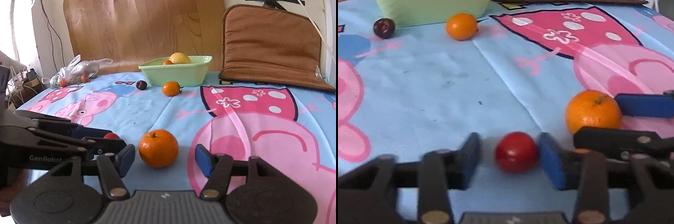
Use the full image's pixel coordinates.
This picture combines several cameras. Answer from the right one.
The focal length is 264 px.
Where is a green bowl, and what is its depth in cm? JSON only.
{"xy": [436, 1], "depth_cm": 29.3}
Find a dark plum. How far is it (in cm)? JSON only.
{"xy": [384, 28], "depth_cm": 26.3}
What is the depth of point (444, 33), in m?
0.297
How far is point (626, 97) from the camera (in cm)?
19.1
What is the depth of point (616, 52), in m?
0.301
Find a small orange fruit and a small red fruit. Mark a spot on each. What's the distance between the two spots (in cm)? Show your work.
Small orange fruit: pixel (461, 26), depth ≈ 27.3 cm
Small red fruit: pixel (516, 152), depth ≈ 14.3 cm
Difference in the image plane ≈ 11.1 cm
Depth difference = 27.3 - 14.3 = 13.0 cm
Distance = √(difference in the image plane² + depth difference²) = √(11.1² + 13.0²) = 17.1 cm
